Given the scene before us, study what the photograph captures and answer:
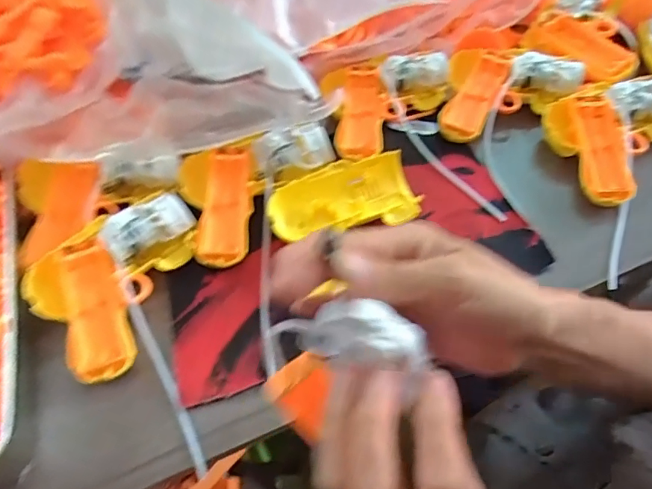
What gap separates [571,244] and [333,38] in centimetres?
31.0

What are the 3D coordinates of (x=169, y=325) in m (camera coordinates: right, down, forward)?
(-0.127, 0.066, 0.406)

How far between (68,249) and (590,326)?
1.289 feet

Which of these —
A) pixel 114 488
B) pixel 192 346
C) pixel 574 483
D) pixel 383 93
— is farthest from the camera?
pixel 383 93

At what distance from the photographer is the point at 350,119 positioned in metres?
0.489

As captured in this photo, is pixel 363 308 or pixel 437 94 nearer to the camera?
pixel 363 308

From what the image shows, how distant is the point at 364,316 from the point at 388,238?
0.148 ft

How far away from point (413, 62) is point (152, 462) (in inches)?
17.01

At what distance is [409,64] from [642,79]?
0.233 meters

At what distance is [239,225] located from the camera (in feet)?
1.407

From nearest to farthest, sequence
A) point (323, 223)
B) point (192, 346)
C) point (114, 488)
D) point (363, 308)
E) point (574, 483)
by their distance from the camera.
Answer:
point (363, 308) → point (574, 483) → point (114, 488) → point (192, 346) → point (323, 223)

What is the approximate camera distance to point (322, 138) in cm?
44.7

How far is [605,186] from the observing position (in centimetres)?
41.0

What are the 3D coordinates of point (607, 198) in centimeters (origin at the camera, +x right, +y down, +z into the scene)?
(25.3, -4.1, 40.9)

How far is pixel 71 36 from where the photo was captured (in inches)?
18.47

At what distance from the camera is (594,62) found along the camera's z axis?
0.472 meters

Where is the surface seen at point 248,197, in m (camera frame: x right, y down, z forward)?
(-0.070, -0.043, 0.447)

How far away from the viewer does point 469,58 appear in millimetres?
502

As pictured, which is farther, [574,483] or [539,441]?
[539,441]

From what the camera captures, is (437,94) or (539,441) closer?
(539,441)

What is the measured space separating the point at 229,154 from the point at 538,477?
0.368m

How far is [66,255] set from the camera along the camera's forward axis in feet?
1.346

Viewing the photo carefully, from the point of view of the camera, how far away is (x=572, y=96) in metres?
0.456
